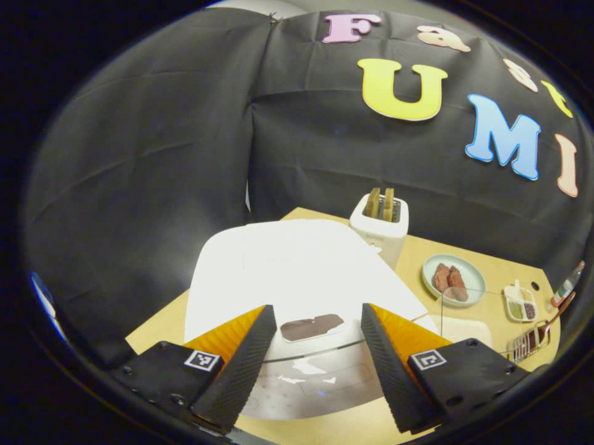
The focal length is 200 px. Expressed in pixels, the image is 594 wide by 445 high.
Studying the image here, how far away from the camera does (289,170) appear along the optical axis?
886 mm

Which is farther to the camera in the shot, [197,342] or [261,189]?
[261,189]

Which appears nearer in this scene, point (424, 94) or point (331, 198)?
point (424, 94)

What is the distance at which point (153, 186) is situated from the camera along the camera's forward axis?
0.60 meters

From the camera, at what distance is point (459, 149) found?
49.0 centimetres

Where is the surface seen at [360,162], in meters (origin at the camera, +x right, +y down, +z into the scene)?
(0.244, -0.268, 0.714)

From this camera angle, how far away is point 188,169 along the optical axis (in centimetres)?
69.6

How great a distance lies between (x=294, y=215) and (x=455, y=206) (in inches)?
26.02

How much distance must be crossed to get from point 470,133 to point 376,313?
788mm

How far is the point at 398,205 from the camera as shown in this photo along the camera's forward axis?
1.714ft

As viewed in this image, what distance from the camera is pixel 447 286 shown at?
16.17 inches

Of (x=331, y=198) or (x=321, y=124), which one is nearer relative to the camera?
(x=321, y=124)

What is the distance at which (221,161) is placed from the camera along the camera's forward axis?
0.81 m

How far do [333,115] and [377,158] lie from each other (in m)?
0.27

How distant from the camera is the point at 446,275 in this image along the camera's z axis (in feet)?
1.45

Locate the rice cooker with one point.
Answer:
(291, 271)

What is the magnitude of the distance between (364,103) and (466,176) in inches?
19.79

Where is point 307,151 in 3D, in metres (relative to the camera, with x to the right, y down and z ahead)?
(0.041, -0.346, 0.800)
